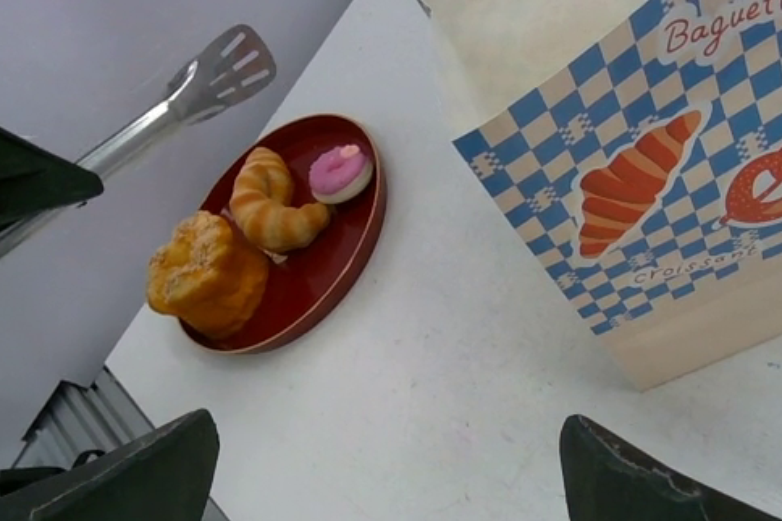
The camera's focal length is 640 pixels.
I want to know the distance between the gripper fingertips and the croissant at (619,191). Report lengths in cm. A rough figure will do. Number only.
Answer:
17
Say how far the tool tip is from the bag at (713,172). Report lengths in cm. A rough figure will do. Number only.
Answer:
20
